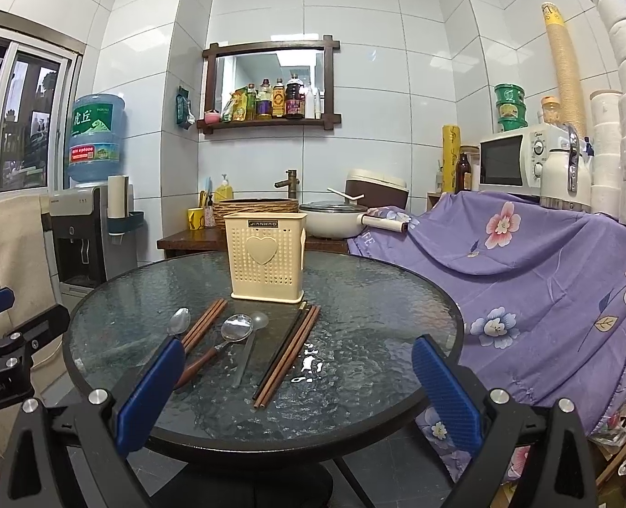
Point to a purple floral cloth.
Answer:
(547,271)

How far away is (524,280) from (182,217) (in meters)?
1.437

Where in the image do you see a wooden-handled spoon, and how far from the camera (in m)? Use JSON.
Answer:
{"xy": [228, 335], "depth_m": 0.365}

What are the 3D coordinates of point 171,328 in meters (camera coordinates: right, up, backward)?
(-0.211, -0.113, -0.372)

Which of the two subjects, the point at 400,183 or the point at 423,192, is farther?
the point at 423,192

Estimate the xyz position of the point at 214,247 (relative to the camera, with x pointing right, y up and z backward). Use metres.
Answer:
(-0.389, 0.026, -1.068)

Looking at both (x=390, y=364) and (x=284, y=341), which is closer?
(x=390, y=364)

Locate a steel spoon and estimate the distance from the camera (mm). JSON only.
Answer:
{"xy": [178, 320], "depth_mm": 378}

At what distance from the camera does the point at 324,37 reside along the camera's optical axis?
4.027 feet

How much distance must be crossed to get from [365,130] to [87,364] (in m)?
1.514

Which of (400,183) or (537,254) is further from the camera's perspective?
(400,183)

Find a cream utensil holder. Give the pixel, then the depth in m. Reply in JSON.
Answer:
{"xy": [266, 261], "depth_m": 0.492}

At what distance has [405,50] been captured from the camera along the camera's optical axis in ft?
4.138

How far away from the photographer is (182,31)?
0.972 meters

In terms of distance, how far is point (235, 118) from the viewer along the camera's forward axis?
1302 mm

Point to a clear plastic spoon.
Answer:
[248, 349]

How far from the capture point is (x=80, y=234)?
32.94 inches

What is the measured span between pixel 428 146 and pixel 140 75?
1.553 meters

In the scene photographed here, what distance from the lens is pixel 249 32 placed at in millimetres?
1246

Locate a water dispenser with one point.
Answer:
(83, 234)

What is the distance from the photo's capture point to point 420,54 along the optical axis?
1.264 m

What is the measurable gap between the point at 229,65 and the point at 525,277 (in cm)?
171.2

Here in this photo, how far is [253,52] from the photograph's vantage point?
4.161 ft
